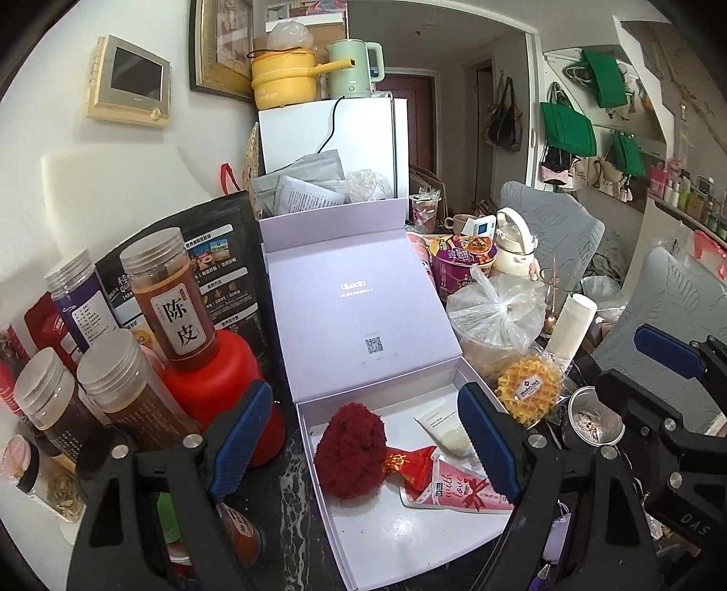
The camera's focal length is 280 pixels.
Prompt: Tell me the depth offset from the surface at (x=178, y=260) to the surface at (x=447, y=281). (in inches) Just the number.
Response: 12.6

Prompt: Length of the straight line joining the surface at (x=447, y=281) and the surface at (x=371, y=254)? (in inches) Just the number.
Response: 6.9

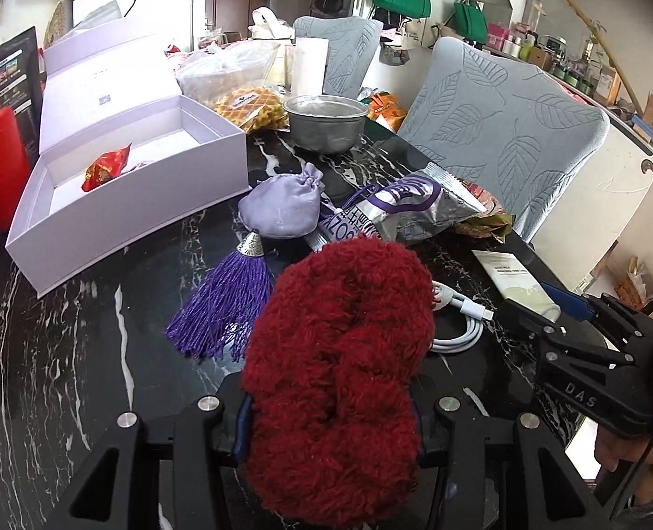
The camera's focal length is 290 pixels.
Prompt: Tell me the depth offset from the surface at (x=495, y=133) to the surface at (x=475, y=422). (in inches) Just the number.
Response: -14.9

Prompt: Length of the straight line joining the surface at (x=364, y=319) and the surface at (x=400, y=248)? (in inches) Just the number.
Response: 1.3

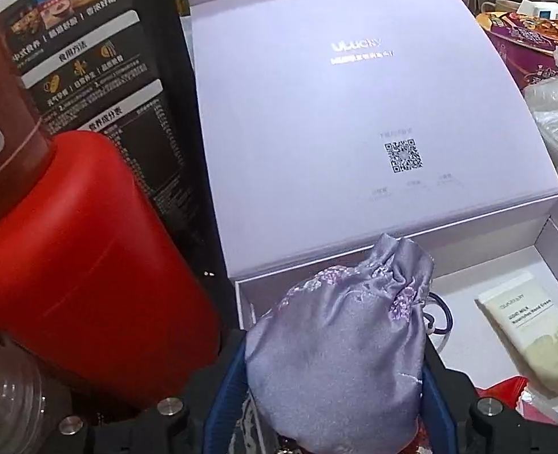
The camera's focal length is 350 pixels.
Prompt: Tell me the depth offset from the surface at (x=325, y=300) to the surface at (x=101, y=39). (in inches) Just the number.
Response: 2.5

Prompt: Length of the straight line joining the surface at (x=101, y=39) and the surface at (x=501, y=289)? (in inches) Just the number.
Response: 11.8

